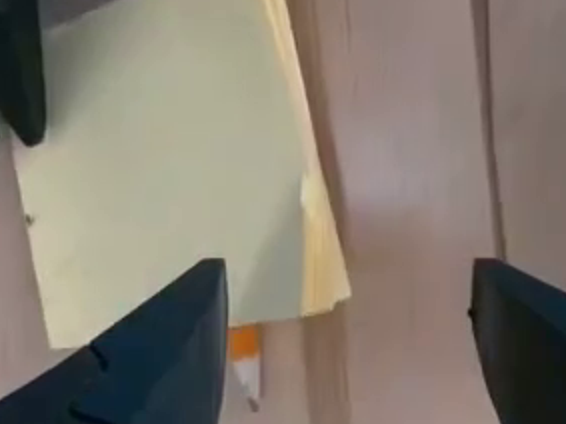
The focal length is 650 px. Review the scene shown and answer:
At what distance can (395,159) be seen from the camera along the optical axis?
14.1 centimetres

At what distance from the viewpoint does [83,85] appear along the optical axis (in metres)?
0.16

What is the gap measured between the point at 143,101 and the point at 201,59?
0.057ft

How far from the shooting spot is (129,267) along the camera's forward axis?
0.16 m

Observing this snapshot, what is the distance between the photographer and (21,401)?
0.205 feet

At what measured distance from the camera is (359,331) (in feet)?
0.48

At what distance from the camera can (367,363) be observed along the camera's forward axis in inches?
5.71

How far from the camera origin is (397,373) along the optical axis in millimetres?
143

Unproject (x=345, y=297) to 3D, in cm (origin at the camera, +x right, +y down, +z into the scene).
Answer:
(1.4, 1.8, 14.3)

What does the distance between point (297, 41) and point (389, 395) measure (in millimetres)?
81

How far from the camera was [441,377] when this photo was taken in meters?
0.14

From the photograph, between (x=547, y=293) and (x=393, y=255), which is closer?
(x=547, y=293)

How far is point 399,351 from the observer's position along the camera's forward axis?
143mm

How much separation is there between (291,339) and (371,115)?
54mm

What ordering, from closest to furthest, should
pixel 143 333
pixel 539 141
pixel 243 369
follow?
pixel 143 333 → pixel 539 141 → pixel 243 369

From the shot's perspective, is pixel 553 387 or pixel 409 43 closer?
pixel 553 387

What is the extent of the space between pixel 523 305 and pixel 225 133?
0.08m

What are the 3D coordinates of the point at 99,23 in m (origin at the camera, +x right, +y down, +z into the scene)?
(-0.044, -0.045, 0.154)

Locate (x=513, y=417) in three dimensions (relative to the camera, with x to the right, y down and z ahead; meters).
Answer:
(0.032, 0.029, 0.092)

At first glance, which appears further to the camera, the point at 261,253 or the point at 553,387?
the point at 261,253

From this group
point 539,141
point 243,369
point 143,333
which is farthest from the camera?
point 243,369

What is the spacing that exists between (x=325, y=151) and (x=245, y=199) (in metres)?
0.02
